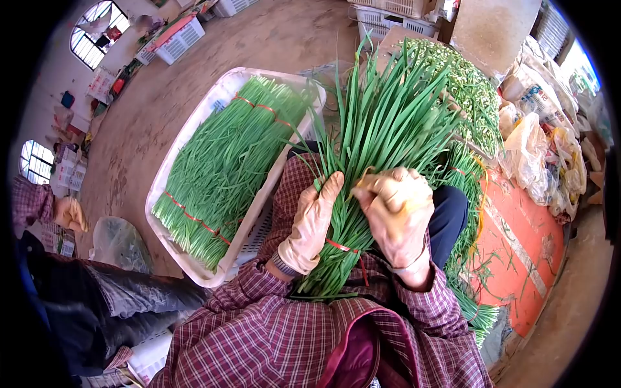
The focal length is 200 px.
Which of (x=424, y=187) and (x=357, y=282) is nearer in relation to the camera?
(x=424, y=187)

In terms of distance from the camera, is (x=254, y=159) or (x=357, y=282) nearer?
(x=357, y=282)

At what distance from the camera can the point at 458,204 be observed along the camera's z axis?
1.170 ft

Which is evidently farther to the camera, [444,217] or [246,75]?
[246,75]

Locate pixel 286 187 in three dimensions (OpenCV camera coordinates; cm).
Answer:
(-6.3, -1.6, 43.3)

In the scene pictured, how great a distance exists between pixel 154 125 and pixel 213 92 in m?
1.25

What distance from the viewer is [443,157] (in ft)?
2.12

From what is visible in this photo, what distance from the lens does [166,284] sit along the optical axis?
52.8cm

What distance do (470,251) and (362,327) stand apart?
73.4 centimetres

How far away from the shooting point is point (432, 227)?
0.38 metres

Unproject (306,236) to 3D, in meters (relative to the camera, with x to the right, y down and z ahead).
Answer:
(-0.012, 0.052, 0.252)

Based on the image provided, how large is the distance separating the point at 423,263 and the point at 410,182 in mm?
119

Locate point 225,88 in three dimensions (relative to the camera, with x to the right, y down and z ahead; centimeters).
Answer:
(-37.2, -43.9, 67.0)

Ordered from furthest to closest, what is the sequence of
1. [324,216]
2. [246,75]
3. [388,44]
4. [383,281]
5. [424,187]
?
[246,75] > [388,44] > [383,281] > [324,216] > [424,187]

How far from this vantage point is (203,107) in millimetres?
630

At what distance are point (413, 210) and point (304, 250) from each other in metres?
0.14

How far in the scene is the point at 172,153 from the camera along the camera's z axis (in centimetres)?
59.8

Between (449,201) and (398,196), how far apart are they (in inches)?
10.93

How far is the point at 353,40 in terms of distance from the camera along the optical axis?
3.475 feet

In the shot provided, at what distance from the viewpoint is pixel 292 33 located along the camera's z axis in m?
1.16

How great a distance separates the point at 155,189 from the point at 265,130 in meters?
0.48

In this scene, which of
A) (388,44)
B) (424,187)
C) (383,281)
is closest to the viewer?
(424,187)

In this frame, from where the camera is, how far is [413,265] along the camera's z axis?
0.22 metres
